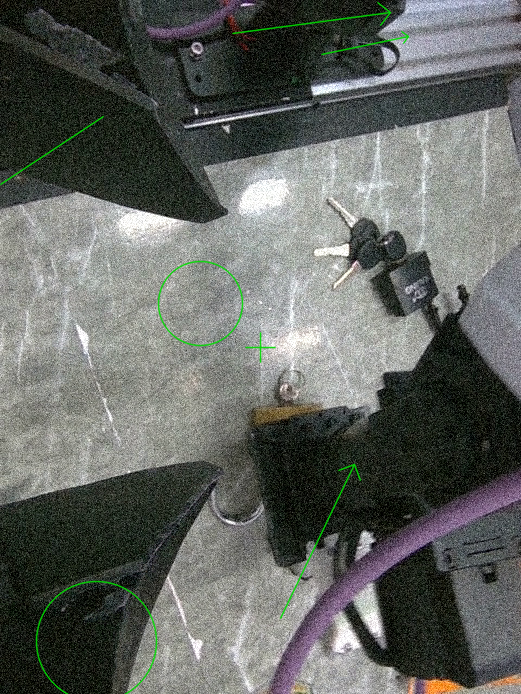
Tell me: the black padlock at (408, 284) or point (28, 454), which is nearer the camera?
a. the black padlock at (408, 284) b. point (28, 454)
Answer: b
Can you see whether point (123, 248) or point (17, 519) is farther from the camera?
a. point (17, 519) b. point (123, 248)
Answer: b
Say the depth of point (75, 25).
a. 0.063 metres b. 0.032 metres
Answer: a
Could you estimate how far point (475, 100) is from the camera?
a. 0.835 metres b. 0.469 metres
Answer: b
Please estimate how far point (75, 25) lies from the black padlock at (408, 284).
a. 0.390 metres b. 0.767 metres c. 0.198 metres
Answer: a
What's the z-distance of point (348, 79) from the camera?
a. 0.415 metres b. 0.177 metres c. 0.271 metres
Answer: a
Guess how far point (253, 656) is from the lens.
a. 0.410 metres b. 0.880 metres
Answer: a
